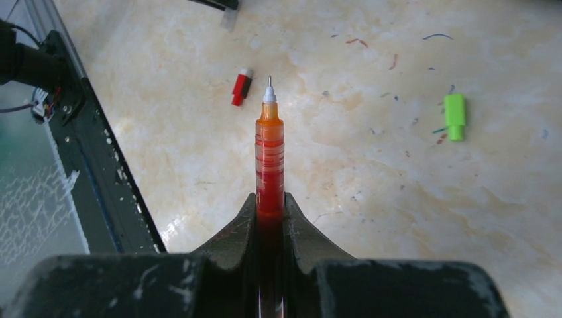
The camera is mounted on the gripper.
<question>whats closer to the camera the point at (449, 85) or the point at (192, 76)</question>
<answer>point at (449, 85)</answer>
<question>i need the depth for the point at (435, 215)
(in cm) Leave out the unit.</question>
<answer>22.2</answer>
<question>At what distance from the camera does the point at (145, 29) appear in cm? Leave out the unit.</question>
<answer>41.7</answer>
